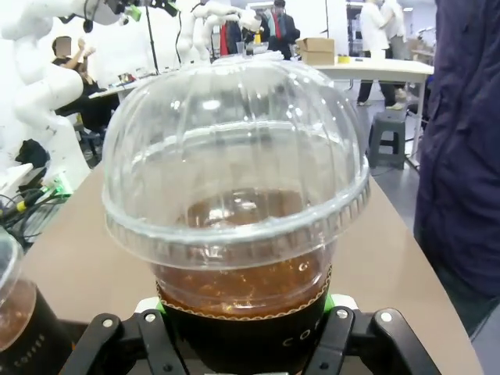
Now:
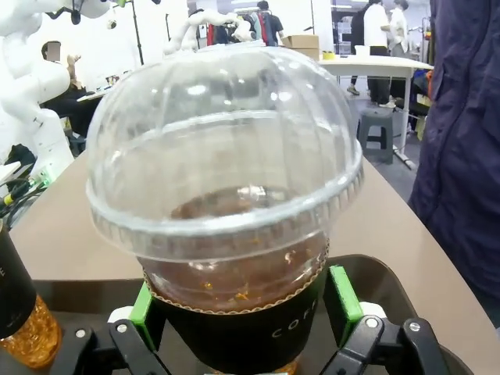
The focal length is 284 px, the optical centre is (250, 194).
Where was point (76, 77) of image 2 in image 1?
[88, 71]
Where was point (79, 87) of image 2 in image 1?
[90, 82]
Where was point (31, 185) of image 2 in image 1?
[44, 192]
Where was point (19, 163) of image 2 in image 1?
[31, 165]
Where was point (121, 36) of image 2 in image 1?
[134, 31]
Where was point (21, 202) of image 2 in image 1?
[34, 208]
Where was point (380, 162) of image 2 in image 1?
[392, 168]
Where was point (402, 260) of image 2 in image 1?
[411, 310]
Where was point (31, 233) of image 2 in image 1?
[51, 259]
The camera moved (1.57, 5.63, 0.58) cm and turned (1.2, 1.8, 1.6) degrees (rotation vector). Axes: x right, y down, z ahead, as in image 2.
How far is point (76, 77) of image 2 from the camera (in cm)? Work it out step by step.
Same point in image 1: (88, 71)
Lens distortion: too large to triangulate
Depth ≈ 232.9 cm
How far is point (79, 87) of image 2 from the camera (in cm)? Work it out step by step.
Same point in image 1: (90, 82)
Lens distortion: too large to triangulate
Depth ≈ 240.1 cm
